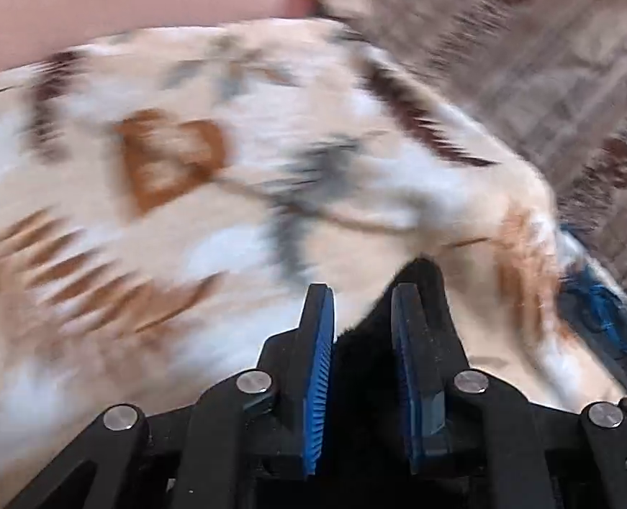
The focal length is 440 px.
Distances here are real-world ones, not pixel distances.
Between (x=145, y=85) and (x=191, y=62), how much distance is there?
0.203 ft

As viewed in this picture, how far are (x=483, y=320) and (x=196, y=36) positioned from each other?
1.424 feet

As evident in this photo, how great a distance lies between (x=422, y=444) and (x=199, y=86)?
42.5 cm

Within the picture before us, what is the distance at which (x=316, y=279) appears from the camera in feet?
1.081

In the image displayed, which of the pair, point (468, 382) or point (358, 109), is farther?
point (358, 109)

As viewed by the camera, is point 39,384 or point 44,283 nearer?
point 39,384

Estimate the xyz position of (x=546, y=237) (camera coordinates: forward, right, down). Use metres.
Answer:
(0.364, 0.211, -0.010)

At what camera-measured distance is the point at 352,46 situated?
0.549m

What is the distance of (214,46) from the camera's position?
466 millimetres

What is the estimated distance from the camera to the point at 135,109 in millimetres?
372

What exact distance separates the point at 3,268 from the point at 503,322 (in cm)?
37.2

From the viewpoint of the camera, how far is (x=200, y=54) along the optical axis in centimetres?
45.1

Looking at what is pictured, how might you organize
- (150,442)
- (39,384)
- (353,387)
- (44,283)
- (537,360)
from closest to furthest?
(150,442) < (353,387) < (39,384) < (44,283) < (537,360)

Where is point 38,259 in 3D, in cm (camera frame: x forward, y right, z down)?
(26.4, -18.9, 1.1)

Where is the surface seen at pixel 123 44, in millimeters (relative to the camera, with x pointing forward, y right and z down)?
(430, -223, -226)

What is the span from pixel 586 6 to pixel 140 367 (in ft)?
1.982

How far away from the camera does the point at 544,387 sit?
1.019ft

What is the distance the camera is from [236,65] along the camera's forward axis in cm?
45.7

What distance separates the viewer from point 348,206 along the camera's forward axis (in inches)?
14.41

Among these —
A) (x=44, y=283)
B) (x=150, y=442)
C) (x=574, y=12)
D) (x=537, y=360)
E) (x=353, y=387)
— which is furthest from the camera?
(x=574, y=12)

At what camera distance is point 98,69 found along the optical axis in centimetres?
39.2

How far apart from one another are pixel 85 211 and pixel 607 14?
1.988 feet

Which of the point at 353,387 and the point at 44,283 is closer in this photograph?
the point at 353,387
